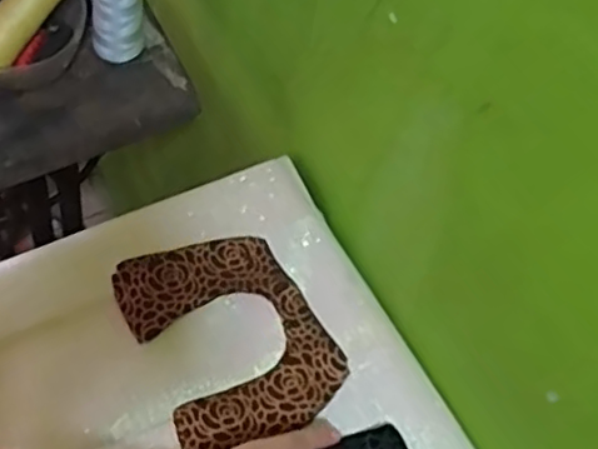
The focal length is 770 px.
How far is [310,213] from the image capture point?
635 millimetres

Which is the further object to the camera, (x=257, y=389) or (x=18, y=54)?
(x=18, y=54)

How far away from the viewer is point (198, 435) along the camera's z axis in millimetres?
538

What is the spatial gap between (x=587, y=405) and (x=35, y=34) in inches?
18.95

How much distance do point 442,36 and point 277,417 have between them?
0.910 ft

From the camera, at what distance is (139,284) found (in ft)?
1.852

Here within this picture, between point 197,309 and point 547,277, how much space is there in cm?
23.9

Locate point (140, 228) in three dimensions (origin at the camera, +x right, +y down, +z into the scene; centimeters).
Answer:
(-12.1, 0.3, 58.7)

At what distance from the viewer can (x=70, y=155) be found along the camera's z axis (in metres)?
0.629

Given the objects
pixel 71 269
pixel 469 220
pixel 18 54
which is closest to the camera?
pixel 469 220

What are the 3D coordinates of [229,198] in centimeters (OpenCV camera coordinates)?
(-5.6, -2.1, 61.8)

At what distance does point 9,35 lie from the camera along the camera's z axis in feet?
1.964

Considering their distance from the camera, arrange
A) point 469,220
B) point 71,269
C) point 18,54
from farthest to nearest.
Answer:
point 18,54 → point 71,269 → point 469,220

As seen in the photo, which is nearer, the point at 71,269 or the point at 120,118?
the point at 71,269

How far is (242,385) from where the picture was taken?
0.561m

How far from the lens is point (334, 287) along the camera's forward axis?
0.609 meters

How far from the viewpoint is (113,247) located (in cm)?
57.2

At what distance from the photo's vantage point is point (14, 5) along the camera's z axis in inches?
23.59

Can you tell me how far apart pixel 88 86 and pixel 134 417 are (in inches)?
11.24

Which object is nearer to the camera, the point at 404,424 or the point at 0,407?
the point at 0,407

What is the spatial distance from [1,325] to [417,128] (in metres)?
0.314

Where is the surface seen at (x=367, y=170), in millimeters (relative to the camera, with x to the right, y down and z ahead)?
(46, -40, 579)

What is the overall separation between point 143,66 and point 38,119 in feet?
0.357
